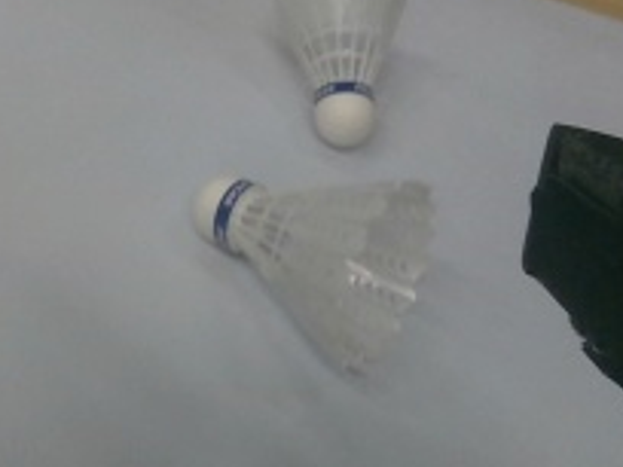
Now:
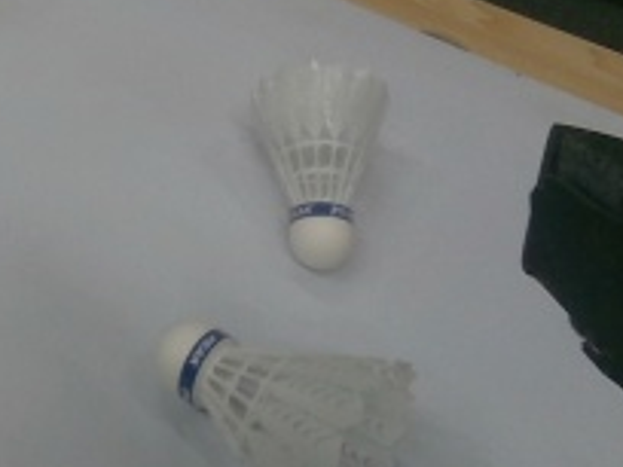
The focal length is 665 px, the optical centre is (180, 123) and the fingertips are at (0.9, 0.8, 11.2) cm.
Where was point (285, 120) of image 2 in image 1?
[307, 12]
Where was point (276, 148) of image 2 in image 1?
[299, 41]
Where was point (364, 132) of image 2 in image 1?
[383, 21]
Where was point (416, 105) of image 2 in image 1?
[434, 18]
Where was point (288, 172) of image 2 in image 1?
[311, 59]
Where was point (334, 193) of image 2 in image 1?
[356, 73]
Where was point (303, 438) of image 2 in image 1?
[326, 273]
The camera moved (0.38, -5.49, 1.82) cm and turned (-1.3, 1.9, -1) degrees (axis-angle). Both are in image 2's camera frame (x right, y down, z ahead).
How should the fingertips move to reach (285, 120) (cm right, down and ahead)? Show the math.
Same point in image 1: (307, 12)
Lens distortion: small
With the camera's turn undone = (307, 12) rotated by (1.3, -1.9, 1) degrees = (287, -1)
Disparity in y = -1 - 120 = -121 px
Pixels from centre = -1 - 123 = -124 px
Depth = (focal length * move down - pixels from centre * move ahead) / disparity = (665 * (-5.49) - (-124) * 1.82) / (-121) = (-3650.85 - (-225.68)) / (-121) = -3425.17 / (-121) = 28.3 cm
Right of the camera = (x - centre x) * depth / focal length = (285 - 180) * 28.3 / 665 = 4.5 cm
Down from the camera = (y - centre y) * depth / focal length = (120 - 123) * 28.3 / 665 = -0.1 cm
From the fingertips = (right, down, depth) - fingertips = (4.5, -0.1, 28.3) - (0.9, 0.8, 11.2) = (3.6, -0.9, 17.1) cm
Would closing now pinch that exact spot? no
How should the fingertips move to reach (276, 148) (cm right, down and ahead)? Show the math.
Same point in image 1: (299, 41)
Lens distortion: small
With the camera's turn undone = (299, 41) rotated by (1.3, -1.9, 1) degrees = (278, 28)
Disparity in y = 28 - 148 = -120 px
Pixels from centre = 28 - 123 = -95 px
Depth = (focal length * move down - pixels from centre * move ahead) / disparity = (665 * (-5.49) - (-95) * 1.82) / (-120) = (-3650.85 - (-172.9)) / (-120) = -3477.95 / (-120) = 29.0 cm
Right of the camera = (x - centre x) * depth / focal length = (276 - 180) * 29.0 / 665 = 4.2 cm
Down from the camera = (y - centre y) * depth / focal length = (148 - 123) * 29.0 / 665 = 1.1 cm
From the fingertips = (right, down, depth) - fingertips = (4.2, 1.1, 29.0) - (0.9, 0.8, 11.2) = (3.3, 0.3, 17.8) cm
Would closing now pinch that exact spot? no
